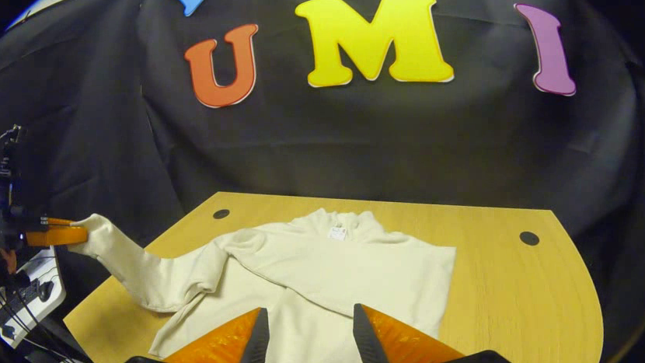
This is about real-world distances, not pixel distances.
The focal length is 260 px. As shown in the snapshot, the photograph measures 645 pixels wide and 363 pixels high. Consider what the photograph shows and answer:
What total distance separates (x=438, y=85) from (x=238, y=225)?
26.21 inches

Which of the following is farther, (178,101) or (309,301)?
(178,101)

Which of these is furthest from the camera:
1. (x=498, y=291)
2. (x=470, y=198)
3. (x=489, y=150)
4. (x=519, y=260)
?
(x=470, y=198)

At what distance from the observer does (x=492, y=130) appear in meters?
0.50

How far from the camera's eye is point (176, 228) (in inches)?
26.89

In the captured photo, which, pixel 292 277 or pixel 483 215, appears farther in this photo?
pixel 483 215

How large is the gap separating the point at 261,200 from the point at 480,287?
689mm

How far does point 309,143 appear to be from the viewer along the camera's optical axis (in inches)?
27.25

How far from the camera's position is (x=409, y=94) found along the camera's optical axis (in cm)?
53.9

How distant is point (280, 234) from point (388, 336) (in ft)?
1.69

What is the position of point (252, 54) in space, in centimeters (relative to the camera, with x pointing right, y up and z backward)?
(-19.2, 41.7, -61.1)

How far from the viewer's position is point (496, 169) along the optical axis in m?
0.54

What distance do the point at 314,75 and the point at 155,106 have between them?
700 millimetres

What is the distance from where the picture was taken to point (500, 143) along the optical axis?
1.667 ft

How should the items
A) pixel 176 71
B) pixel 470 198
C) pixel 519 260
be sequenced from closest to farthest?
1. pixel 519 260
2. pixel 470 198
3. pixel 176 71

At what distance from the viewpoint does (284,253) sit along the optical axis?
0.52 meters

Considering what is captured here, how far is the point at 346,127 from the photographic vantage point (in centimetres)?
63.5

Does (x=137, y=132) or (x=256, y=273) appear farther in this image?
(x=137, y=132)

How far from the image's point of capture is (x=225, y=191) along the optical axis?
2.955 ft

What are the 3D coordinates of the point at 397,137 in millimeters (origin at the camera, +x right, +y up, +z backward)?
(189, 127, -604)

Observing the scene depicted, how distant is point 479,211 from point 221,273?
655 mm

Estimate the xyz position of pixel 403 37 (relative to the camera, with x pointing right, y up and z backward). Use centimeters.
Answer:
(19.2, 38.6, -47.2)

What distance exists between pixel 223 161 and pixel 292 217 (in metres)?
0.36
